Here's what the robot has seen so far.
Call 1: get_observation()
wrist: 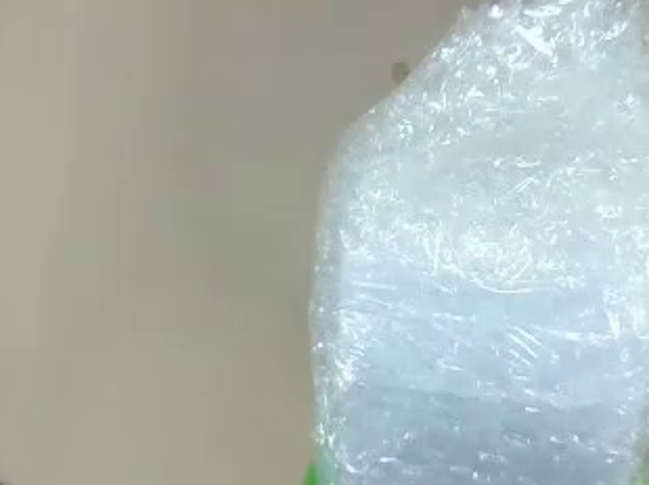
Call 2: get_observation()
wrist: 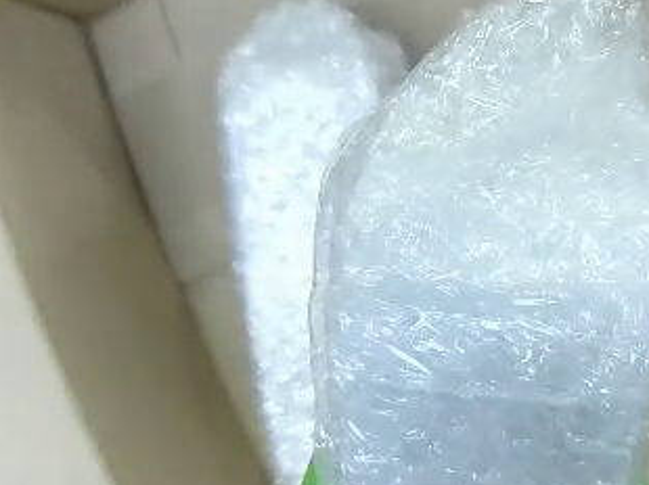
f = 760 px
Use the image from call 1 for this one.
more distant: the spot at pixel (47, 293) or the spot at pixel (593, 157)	The spot at pixel (47, 293)
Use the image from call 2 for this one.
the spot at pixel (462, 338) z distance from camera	10.1 cm
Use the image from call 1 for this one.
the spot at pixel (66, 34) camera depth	53.4 cm
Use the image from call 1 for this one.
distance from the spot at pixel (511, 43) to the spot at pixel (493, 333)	4.2 cm
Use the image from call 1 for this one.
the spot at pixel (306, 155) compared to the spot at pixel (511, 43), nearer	The spot at pixel (511, 43)
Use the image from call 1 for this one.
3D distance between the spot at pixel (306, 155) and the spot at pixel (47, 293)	22.3 cm
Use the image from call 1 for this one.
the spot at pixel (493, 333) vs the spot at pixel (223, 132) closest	The spot at pixel (493, 333)
